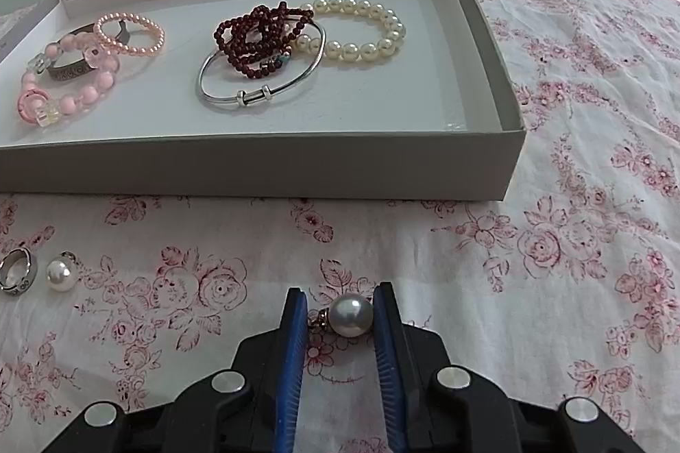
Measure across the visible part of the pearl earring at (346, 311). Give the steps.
Physical span ≈ 1.3 cm
Endpoints: (337, 334), (354, 294)
Apparent span = √((354 − 337)² + (334 − 294)²) = 43 px
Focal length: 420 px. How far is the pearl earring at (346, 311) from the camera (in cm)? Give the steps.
Depth = focal length × physical span / apparent span = 420 × 1.3 / 43 = 12.7 cm
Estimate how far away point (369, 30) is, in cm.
23.0
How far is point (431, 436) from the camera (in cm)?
6.4
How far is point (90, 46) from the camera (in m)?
0.221
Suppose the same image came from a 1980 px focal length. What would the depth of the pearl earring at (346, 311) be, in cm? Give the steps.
Depth = focal length × physical span / apparent span = 1980 × 1.3 / 43 = 59.9 cm
